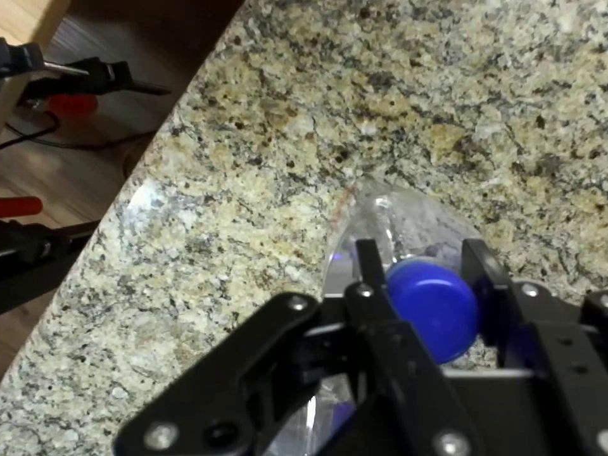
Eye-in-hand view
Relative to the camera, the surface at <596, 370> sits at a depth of 8.4 centimeters.
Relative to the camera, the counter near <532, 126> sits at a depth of 29.4 centimeters.
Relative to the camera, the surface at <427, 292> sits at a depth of 13.7 centimeters.
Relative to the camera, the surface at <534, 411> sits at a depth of 8.3 centimeters.
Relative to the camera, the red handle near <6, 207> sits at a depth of 50.4 centimeters.
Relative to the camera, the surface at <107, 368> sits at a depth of 36.5 centimeters.
